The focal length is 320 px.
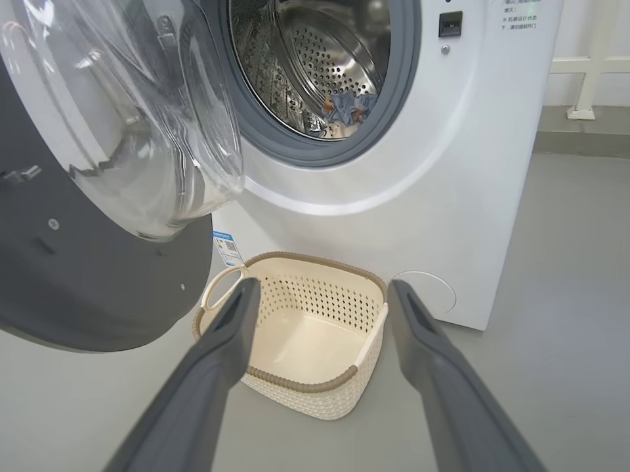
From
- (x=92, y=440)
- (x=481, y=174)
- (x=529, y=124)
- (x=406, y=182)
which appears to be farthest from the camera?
(x=92, y=440)

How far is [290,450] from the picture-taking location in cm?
43.0

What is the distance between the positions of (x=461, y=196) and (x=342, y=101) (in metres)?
0.277

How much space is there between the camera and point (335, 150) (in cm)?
45.1

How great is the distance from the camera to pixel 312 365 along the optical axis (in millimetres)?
535

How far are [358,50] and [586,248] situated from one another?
0.605m

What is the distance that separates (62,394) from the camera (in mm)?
565

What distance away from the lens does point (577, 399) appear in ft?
1.361

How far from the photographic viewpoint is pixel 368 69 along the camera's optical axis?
652 mm

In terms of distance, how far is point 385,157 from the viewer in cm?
42.2

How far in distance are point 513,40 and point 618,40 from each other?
80.6 centimetres

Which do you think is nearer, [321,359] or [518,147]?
[518,147]

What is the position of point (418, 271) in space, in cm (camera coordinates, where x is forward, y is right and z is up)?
(48.8, 15.6, -5.3)

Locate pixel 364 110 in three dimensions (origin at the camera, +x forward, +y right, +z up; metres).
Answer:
(0.545, 0.084, 0.214)

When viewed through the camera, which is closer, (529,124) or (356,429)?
(529,124)

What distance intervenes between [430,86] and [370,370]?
35.1 centimetres

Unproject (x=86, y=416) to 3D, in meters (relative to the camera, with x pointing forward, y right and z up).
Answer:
(0.522, -0.382, -0.302)

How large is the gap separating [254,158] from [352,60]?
0.322 m

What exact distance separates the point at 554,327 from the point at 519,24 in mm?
453

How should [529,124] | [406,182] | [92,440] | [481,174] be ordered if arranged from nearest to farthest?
1. [529,124]
2. [481,174]
3. [406,182]
4. [92,440]

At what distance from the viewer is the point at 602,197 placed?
726mm

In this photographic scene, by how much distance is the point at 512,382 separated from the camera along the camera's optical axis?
449 millimetres

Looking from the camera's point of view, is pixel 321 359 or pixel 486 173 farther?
pixel 321 359
